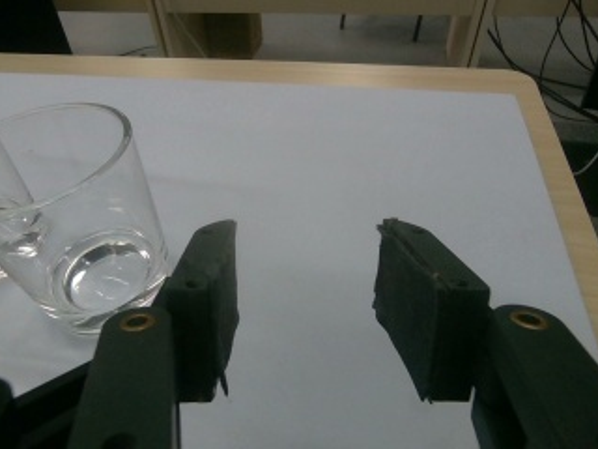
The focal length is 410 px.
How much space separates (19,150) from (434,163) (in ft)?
0.772

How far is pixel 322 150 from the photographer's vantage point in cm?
28.7

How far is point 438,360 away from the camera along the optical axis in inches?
2.97

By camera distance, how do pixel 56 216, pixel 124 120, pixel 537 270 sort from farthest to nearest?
pixel 537 270 > pixel 124 120 > pixel 56 216

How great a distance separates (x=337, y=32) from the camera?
2.192 m

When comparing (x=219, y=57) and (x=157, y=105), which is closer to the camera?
(x=157, y=105)

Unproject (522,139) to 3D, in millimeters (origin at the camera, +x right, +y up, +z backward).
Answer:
(152, 58, -289)

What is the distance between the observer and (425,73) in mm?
408

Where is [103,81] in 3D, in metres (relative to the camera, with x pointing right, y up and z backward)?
(-0.191, 0.140, -0.383)

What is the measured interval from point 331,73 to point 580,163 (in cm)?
122.2

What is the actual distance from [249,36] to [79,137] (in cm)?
198.8

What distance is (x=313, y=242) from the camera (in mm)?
226

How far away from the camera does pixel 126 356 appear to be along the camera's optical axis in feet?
0.199

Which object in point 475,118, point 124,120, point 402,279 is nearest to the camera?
point 402,279

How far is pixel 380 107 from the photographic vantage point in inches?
12.79

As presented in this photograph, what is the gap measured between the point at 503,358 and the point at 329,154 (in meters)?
0.230

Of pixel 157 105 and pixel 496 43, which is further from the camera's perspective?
pixel 496 43

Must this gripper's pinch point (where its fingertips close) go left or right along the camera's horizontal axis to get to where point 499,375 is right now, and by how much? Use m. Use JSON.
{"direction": "right", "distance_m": 0.030}

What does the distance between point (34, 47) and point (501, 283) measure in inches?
64.50

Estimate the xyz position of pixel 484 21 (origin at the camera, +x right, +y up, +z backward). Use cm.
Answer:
(62.3, 68.3, -140.6)

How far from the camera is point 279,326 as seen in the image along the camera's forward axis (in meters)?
0.189

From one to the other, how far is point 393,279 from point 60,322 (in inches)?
6.39

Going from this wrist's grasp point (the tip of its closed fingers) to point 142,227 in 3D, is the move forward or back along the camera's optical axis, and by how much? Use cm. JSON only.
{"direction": "forward", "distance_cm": 5.6}

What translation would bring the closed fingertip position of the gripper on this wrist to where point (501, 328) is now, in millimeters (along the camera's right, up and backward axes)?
(31, -10, 46)

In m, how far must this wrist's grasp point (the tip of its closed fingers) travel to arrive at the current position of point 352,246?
0.114

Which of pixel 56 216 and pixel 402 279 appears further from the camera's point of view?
pixel 56 216

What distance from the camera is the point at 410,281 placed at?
0.083 metres
